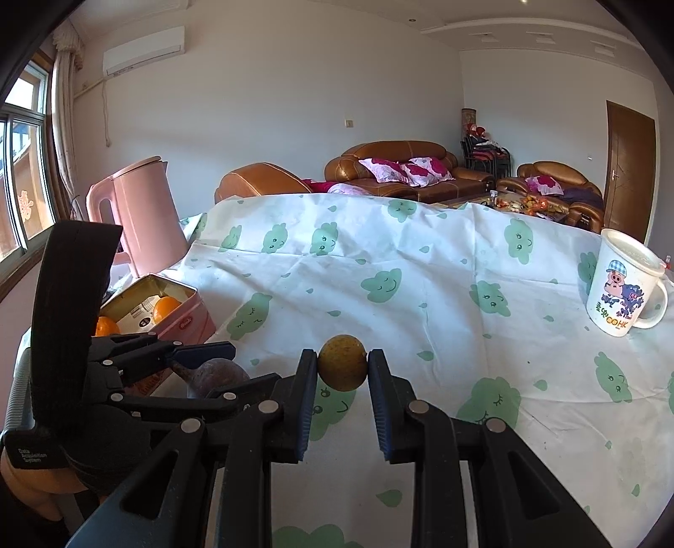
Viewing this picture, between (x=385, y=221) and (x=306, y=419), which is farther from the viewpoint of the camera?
(x=385, y=221)

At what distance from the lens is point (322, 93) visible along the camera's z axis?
2175 millimetres

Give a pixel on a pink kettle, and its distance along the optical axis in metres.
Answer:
(141, 211), 0.347 metres

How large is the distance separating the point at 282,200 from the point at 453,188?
256.7cm

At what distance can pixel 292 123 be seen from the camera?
219.1 centimetres

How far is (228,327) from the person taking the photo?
0.25 meters

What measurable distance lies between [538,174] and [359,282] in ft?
12.48

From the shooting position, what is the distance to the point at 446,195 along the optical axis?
2.37 m

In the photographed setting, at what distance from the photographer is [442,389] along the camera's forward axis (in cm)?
16.7

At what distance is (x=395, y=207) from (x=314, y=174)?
2.51m

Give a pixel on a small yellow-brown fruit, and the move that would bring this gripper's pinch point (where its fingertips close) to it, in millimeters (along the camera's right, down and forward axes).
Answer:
[341, 367], offset (0, -2, -17)

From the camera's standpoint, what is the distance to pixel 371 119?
2605 mm

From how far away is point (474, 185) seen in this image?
2608 mm

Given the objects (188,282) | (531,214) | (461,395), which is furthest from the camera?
(531,214)

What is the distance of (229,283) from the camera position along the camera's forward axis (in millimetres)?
318

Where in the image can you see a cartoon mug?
(625, 291)

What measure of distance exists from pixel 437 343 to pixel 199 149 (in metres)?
2.50

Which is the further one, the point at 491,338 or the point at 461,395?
the point at 491,338

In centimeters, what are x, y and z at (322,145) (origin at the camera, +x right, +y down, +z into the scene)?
(-18.8, -155.6, 247.0)

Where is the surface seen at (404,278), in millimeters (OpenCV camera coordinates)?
(74, -14, 292)
